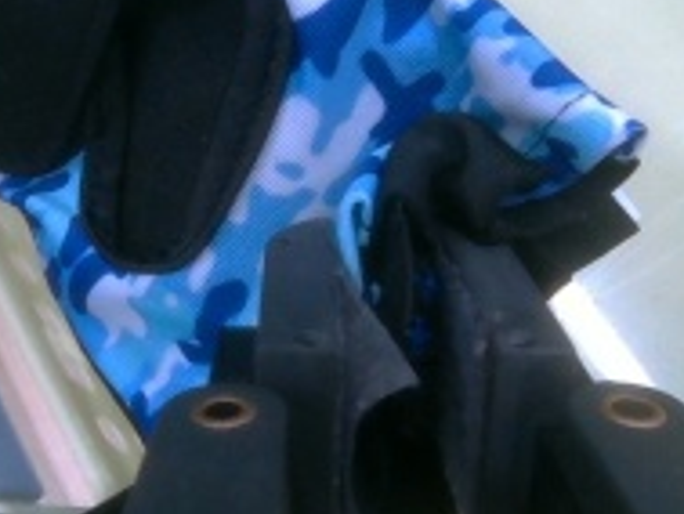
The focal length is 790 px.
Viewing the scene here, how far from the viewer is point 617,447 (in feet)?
0.21

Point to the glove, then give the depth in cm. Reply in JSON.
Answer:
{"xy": [302, 70], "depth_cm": 9.1}

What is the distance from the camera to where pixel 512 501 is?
0.243 ft

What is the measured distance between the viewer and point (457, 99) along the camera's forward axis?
0.08 m

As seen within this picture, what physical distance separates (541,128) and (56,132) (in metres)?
0.08

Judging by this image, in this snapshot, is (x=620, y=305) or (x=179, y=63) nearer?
(x=179, y=63)

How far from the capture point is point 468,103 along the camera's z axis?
0.08 metres

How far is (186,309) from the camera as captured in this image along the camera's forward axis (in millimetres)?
110

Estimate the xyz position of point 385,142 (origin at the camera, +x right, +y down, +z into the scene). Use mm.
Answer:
(5, -13, 89)

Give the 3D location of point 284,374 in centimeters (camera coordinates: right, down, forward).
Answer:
(-0.5, 1.0, 6.8)

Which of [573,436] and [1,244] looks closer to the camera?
[573,436]

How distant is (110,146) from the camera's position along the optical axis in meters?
0.11

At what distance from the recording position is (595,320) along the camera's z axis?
7.14 inches

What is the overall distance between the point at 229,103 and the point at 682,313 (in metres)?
0.12

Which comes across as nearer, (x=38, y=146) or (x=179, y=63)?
(x=179, y=63)

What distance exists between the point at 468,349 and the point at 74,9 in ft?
0.26

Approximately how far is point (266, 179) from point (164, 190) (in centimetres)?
1.3

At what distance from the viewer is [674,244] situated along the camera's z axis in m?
0.18
